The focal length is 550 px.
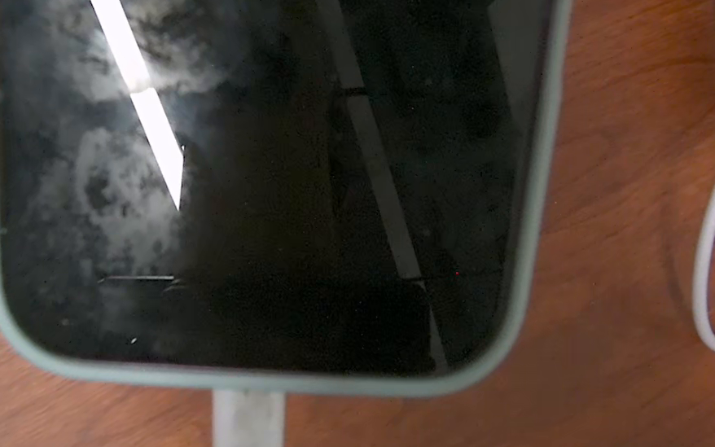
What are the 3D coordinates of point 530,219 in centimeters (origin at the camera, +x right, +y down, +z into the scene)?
(2.1, -0.1, 7.6)

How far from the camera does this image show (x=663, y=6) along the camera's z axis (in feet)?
0.720

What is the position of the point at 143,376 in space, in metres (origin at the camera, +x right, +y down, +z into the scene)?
(-0.029, 0.019, 0.071)

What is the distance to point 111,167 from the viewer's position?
2.58 inches

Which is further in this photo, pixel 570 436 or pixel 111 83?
pixel 570 436

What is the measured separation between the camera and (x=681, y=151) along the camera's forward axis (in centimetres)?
23.1

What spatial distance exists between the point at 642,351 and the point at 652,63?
3.94 inches

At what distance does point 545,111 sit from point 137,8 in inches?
2.05

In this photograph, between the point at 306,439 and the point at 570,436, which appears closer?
the point at 306,439

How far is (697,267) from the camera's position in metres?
0.207

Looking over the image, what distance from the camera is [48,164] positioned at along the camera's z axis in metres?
0.064

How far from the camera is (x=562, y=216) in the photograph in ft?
0.696

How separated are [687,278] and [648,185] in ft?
0.131

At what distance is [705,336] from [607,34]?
0.350ft

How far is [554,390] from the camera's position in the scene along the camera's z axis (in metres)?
0.220

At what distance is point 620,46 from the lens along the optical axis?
0.214 meters
